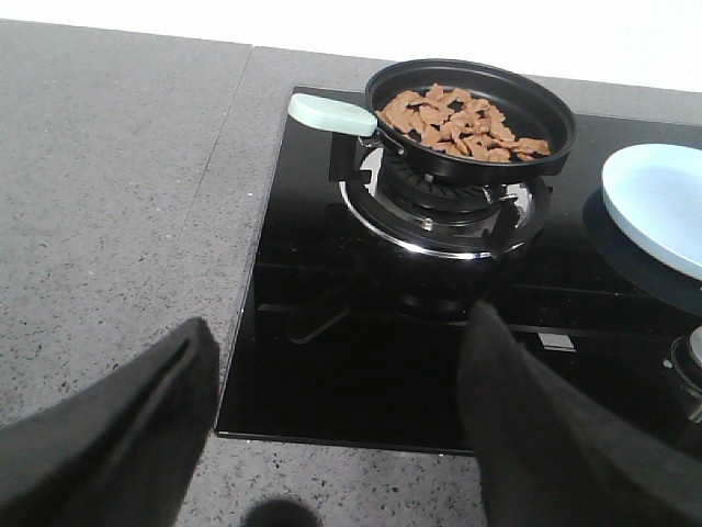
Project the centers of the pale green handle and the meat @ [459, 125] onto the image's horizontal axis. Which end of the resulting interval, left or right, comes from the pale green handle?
left
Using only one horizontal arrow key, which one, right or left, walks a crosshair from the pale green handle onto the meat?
right
